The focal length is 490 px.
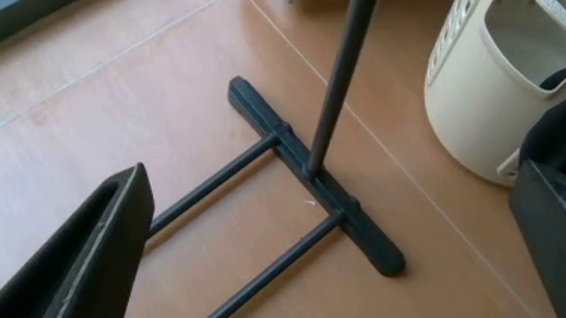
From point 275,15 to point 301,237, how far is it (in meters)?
0.412

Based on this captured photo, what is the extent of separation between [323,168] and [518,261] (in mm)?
345

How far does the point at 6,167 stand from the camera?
76.9cm

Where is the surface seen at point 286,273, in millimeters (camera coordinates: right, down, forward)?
(5, 174, 729)

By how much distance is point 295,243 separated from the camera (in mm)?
746

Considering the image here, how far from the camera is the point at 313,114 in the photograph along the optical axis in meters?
0.835

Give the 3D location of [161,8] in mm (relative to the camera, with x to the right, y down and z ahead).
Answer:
(-214, -265, 895)

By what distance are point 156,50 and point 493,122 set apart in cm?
55.6

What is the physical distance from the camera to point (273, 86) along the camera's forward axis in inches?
33.49

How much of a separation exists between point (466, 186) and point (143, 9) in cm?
63.5

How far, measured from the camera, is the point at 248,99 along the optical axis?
0.805m

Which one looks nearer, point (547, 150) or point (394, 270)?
point (547, 150)

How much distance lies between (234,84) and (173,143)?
0.138 meters

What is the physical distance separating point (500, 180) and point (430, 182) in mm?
110

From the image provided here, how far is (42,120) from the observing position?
2.633 feet

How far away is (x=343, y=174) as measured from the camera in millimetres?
796

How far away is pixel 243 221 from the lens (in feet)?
2.480

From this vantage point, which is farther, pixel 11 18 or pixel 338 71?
pixel 11 18

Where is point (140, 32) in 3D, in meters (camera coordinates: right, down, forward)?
(-0.246, -0.218, 0.874)

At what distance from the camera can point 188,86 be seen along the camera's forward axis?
2.756 ft
